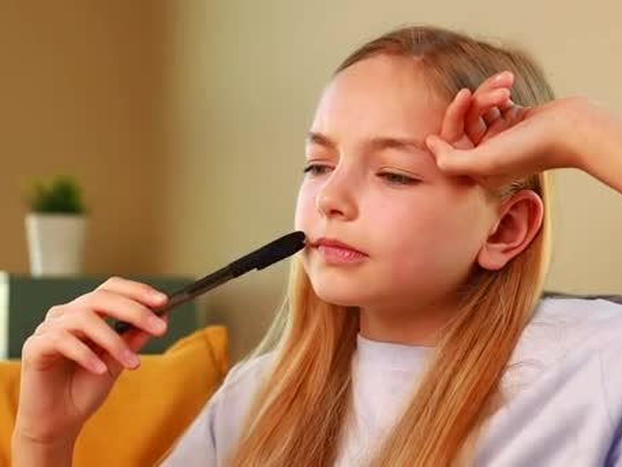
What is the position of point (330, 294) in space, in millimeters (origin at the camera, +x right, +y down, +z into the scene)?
(17, 54, 1007)

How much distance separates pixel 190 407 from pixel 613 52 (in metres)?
0.73

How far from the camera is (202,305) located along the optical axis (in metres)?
2.72

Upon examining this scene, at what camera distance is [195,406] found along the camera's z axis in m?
1.30

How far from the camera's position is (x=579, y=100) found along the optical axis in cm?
93

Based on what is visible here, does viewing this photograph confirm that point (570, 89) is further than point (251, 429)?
Yes

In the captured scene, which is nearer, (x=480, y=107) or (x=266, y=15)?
(x=480, y=107)

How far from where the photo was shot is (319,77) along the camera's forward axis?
219cm

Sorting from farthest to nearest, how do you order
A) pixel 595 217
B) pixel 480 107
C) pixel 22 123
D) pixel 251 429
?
pixel 22 123
pixel 595 217
pixel 251 429
pixel 480 107

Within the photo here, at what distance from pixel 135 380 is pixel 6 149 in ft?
5.57

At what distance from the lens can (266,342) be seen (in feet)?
4.29

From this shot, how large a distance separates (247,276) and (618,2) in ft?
3.86

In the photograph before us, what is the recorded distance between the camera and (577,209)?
1583 millimetres

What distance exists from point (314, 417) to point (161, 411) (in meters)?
0.21

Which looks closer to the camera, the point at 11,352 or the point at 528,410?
the point at 528,410

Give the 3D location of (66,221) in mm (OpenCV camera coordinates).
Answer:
(-568, -27, 2631)

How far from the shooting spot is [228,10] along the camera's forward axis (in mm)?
2590

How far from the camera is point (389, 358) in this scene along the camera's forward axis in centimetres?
111

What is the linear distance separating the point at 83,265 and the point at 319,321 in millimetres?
1807

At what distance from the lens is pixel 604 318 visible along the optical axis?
3.27ft

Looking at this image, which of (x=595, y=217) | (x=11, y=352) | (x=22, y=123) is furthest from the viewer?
(x=22, y=123)

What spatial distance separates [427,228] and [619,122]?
0.61 feet

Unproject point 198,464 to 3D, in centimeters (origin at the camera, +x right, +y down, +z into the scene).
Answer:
(-12, 24, 119)
